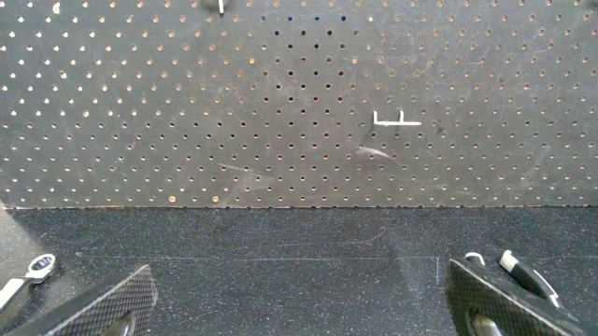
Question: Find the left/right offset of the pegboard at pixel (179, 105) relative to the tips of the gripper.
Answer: 5.3 in left

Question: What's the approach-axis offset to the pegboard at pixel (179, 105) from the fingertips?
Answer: ~9.3 in

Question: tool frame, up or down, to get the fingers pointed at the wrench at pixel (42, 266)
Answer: Down

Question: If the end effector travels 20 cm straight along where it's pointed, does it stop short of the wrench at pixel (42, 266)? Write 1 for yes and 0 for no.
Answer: 0

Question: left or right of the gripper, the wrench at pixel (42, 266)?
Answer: Left

